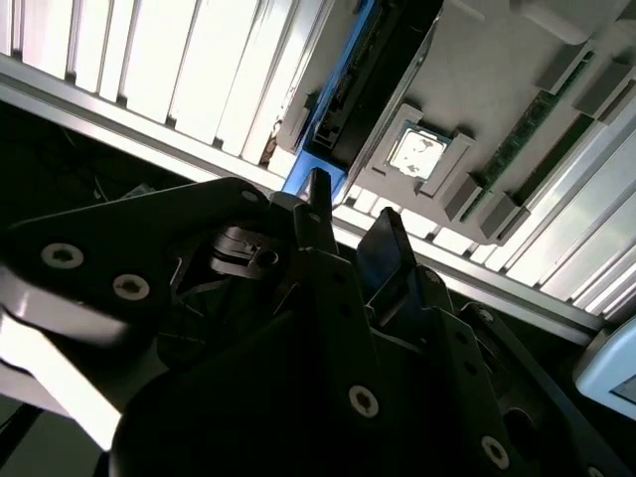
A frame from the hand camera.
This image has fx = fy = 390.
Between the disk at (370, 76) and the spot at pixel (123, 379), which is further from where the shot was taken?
disk at (370, 76)
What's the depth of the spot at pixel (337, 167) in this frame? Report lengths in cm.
15.4
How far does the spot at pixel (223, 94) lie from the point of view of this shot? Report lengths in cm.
29.7
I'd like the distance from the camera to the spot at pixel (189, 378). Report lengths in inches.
2.5
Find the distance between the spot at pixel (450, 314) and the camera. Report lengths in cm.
11.1
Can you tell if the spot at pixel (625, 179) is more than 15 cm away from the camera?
yes
